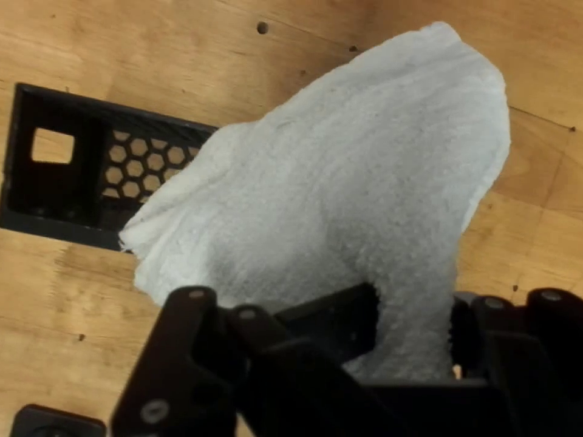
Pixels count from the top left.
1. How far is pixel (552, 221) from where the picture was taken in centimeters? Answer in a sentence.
Pixel (552, 221) is at a depth of 41.1 centimetres.
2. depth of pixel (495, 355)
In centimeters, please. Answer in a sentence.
The camera sees pixel (495, 355) at a depth of 9.4 centimetres.
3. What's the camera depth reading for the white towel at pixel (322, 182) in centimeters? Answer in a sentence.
The distance from the camera to the white towel at pixel (322, 182) is 15.6 centimetres.
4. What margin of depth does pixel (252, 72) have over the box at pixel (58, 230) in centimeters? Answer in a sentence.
Depth-wise, pixel (252, 72) exceeds the box at pixel (58, 230) by 13.5 centimetres.
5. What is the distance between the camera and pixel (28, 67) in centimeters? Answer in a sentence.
Pixel (28, 67) sits 35.3 centimetres from the camera.
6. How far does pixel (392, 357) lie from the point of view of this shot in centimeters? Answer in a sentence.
Measured from the camera, pixel (392, 357) is 13.9 centimetres away.
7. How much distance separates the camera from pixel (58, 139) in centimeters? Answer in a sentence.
Pixel (58, 139) sits 36.3 centimetres from the camera.
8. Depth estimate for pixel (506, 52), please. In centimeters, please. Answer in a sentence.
Judging by eye, pixel (506, 52) is 38.9 centimetres from the camera.
